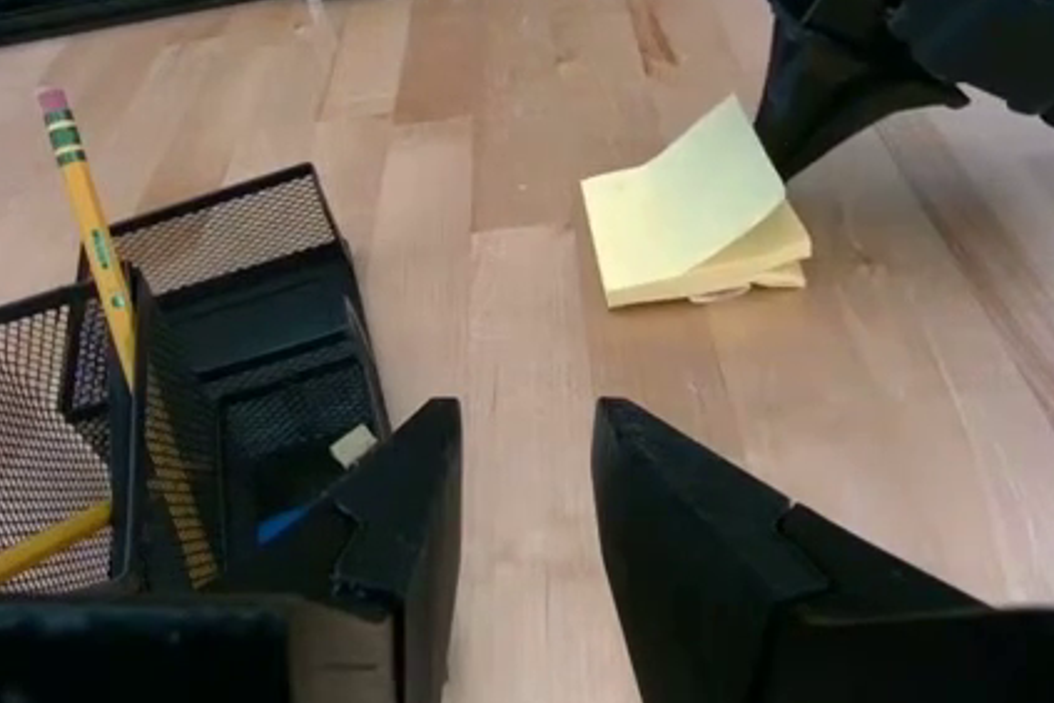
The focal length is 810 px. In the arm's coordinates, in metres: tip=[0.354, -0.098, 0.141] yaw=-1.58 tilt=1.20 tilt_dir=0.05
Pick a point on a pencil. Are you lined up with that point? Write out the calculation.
Pencil: pixel (90, 218)
Going straight down, the gripper lands: below the picture
Gap right in the picture ≈ -0.112 m
Gap up in the picture ≈ 0.114 m
Picture right, in the arm's axes = (cos(yaw), sin(yaw)) = (cos(-1.58), sin(-1.58)) = (-0.009, -1.000)
Picture up, in the arm's axes = (-sin(yaw), cos(yaw)) = (1.000, -0.009)
Move = gap right × picture right + gap up × picture up = -0.112 × (-0.009, -1.000) + 0.114 × (1.000, -0.009) = (0.115, 0.111) m
Target = tip + move = (0.354, -0.098) + (0.115, 0.111) = (0.469, 0.013) m
Distance to move = √(0.115² + 0.111²) = 0.160 m
Lined up (within 0.02 m)? 0.160 ≥ 0.02, so no
